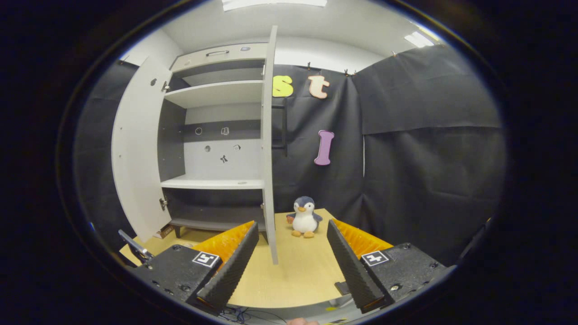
Is the separation between the wooden table seen at [298, 275] and the camera under 200mm? Write 1 for yes and 0 for no.
Answer:
0
Pixel [238, 136] to the wooden table seen at [298, 275], how far? Answer in mm. Number only.
Answer:
820
what depth is pixel [314, 128] at
Answer in mm. Number only.
Answer:
1055
